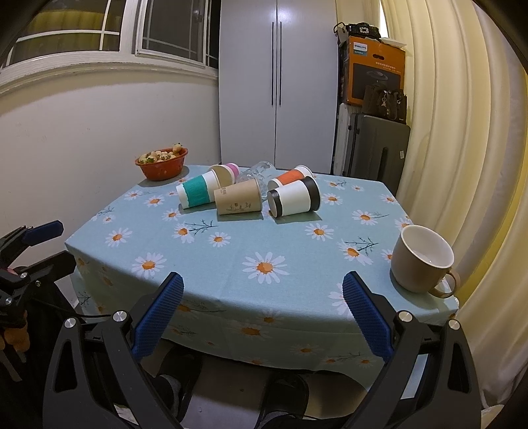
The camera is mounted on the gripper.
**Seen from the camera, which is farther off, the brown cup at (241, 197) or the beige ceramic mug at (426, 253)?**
Of the brown cup at (241, 197) and the beige ceramic mug at (426, 253), the one sitting further away is the brown cup.

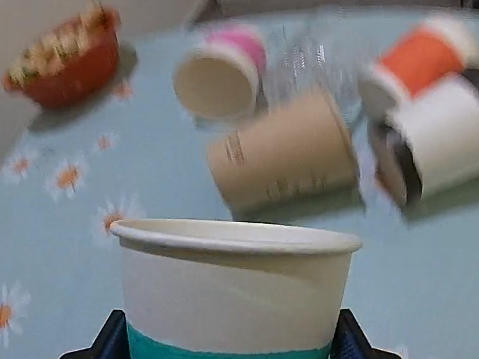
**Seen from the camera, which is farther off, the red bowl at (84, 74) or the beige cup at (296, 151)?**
Of the red bowl at (84, 74) and the beige cup at (296, 151), the one sitting further away is the red bowl.

